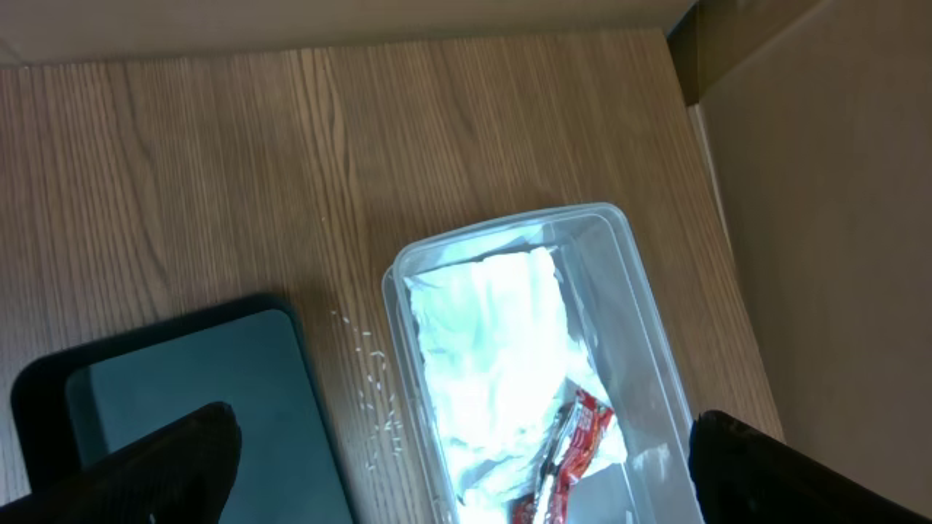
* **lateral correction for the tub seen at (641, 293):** right
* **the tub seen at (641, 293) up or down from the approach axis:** down
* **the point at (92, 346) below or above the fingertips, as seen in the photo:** above
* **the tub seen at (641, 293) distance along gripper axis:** 247 mm
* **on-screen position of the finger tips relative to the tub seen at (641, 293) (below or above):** below
